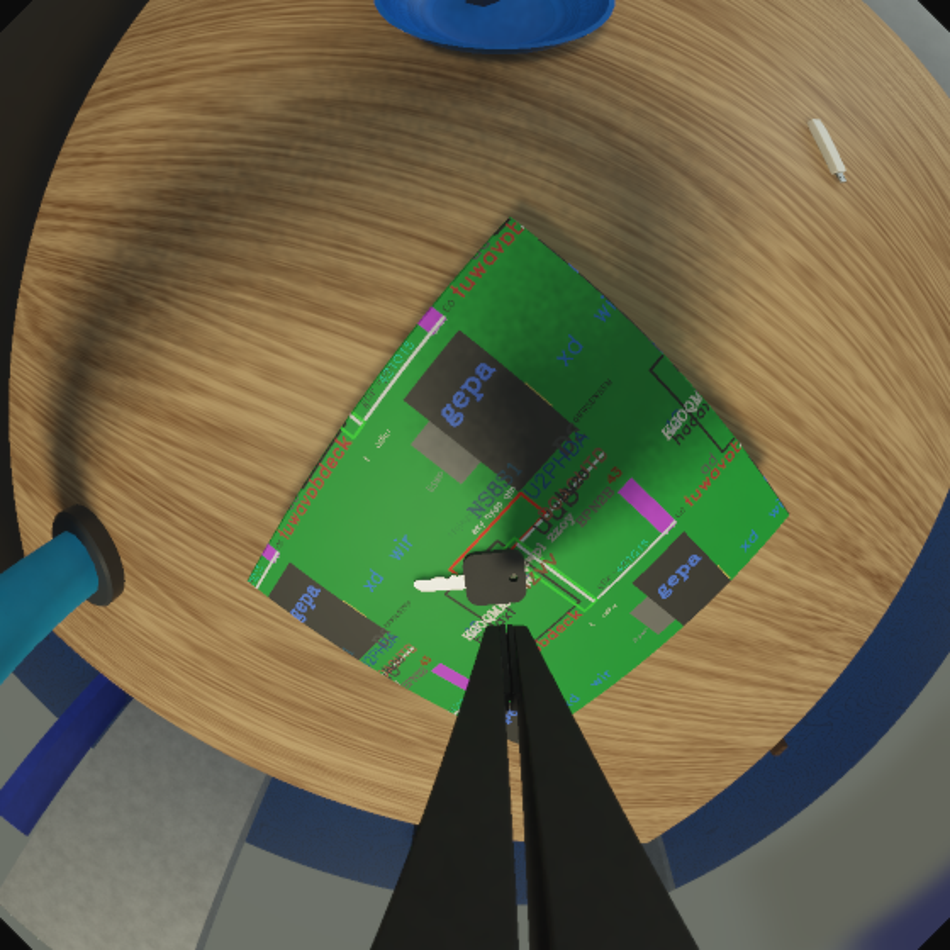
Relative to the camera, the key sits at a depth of 0.167m.
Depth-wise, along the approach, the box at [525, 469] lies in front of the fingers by 0.037m.
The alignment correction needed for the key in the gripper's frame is 0.008m to the left and 0.003m up.
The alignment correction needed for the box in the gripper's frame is 0.008m to the right and 0.050m up.
